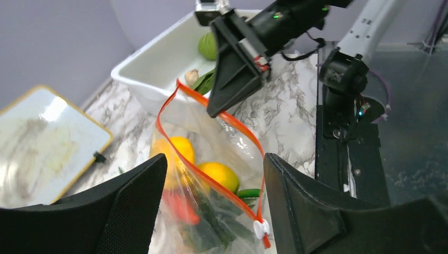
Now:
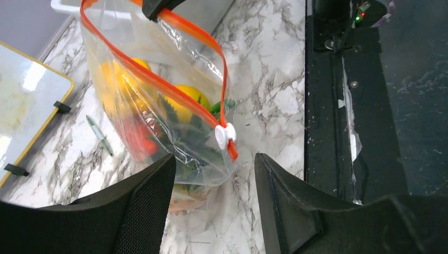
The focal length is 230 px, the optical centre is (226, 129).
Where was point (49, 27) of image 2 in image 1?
[96, 82]
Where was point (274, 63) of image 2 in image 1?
[289, 143]
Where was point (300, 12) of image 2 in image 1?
[312, 101]
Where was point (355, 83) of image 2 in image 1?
[358, 171]
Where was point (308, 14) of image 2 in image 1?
[319, 104]
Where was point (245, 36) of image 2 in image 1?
[265, 115]
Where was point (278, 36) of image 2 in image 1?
[293, 119]
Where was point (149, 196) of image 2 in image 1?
on the gripper
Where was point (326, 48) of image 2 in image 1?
[334, 136]
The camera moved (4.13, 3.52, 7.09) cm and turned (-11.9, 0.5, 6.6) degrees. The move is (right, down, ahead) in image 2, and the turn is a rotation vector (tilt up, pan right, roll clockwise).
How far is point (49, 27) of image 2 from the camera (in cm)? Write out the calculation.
In image 1: (96, 82)
Lens distortion: small
Corrected for the turn = (96, 82) rotated by (11.9, -0.5, -6.6) degrees = (78, 46)
Parallax in x = 78 - 49 = 29 px
Pixels from centre = 78 - 226 = -148 px
Depth = (focal length · move right - pixels from centre · move ahead) / parallax = (230 · 4.13 - (-148) · 7.09) / 29 = (949.9 - (-1049.32)) / 29 = 1999.22 / 29 = 68.9 cm
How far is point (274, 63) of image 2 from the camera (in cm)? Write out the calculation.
In image 1: (289, 143)
Lens distortion: small
Corrected for the turn = (289, 143) rotated by (11.9, -0.5, -6.6) degrees = (286, 88)
Parallax in y = 88 - 63 = 25 px
Pixels from centre = 88 - 129 = -41 px
Depth = (focal length · move down - pixels from centre · move ahead) / parallax = (230 · 3.52 - (-41) · 7.09) / 25 = (809.6 - (-290.69)) / 25 = 1100.29 / 25 = 44.0 cm
